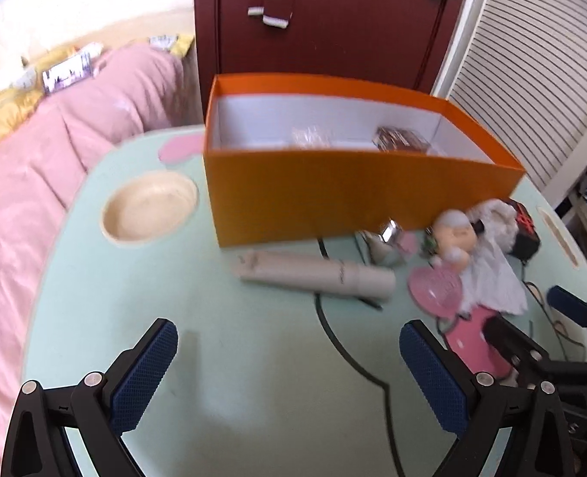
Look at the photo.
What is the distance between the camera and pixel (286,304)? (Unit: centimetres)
13.7 centimetres
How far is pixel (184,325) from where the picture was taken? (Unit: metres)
0.123 metres
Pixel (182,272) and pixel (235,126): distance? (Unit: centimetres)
13.8 centimetres
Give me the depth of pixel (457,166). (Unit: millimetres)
133 millimetres
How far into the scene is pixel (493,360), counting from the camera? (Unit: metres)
0.118 metres
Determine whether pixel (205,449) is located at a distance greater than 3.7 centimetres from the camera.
Yes
